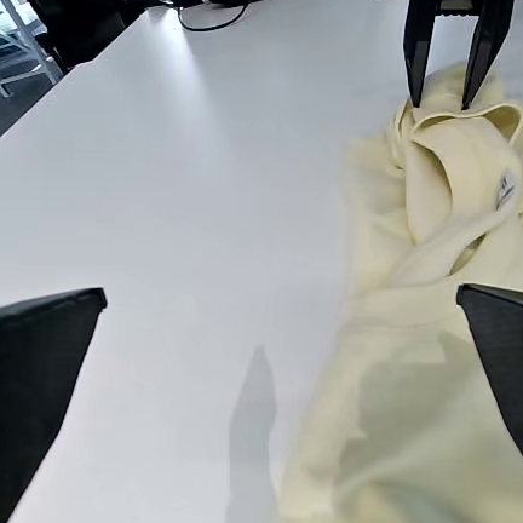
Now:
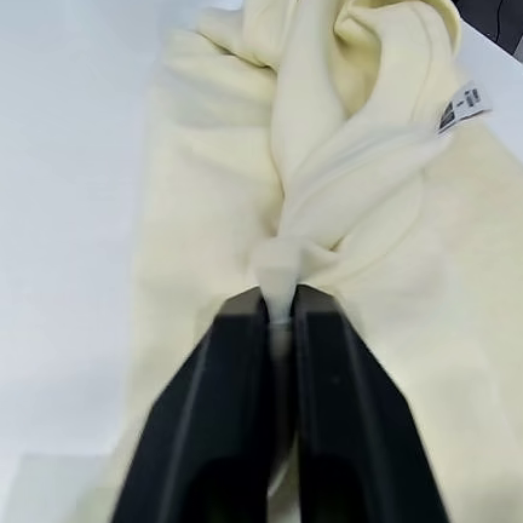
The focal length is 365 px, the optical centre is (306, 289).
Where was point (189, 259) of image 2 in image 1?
[428, 273]
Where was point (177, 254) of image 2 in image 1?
[421, 270]
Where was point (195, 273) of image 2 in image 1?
[433, 281]
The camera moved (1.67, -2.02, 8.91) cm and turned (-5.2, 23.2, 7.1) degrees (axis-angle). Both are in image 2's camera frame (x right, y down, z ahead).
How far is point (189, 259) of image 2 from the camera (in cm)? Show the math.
In image 1: (428, 273)
Lens distortion: small
With the camera's turn undone = (428, 273) rotated by (5.2, -23.2, -7.1) degrees = (272, 235)
Disparity in x = 272 − 189 = 83 px
Pixels from centre = 272 − 306 = -34 px
Depth = (focal length × move right − pixels from centre × move ahead) ÷ disparity = (365 × 1.67 − (-34) × 8.91) ÷ 83 = (609.55 − (-302.94)) ÷ 83 = 912.49 ÷ 83 = 11.0 cm
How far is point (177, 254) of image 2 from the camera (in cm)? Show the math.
In image 1: (421, 270)
Lens distortion: small
With the camera's turn undone = (421, 270) rotated by (5.2, -23.2, -7.1) degrees = (265, 233)
Disparity in x = 265 − 177 = 88 px
Pixels from centre = 265 − 306 = -41 px
Depth = (focal length × move right − pixels from centre × move ahead) ÷ disparity = (365 × 1.67 − (-41) × 8.91) ÷ 88 = (609.55 − (-365.31)) ÷ 88 = 974.86 ÷ 88 = 11.1 cm
